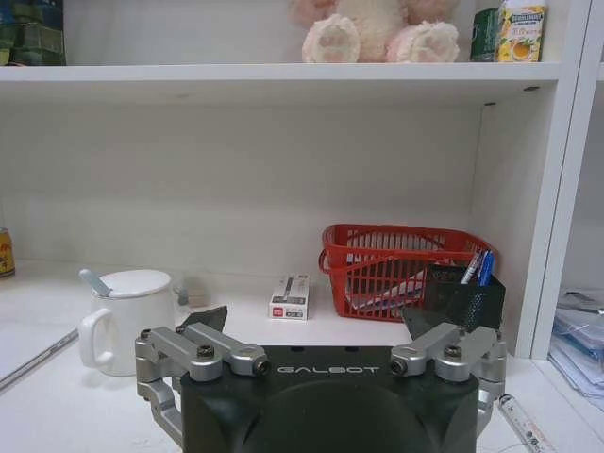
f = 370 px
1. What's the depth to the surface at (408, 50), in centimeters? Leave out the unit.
43.9
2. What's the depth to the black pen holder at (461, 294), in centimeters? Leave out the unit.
39.9
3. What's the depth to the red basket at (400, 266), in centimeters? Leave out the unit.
51.3
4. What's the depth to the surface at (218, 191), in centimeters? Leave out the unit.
70.9
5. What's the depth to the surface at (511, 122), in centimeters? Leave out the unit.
49.9
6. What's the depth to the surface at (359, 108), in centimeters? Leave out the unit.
64.4
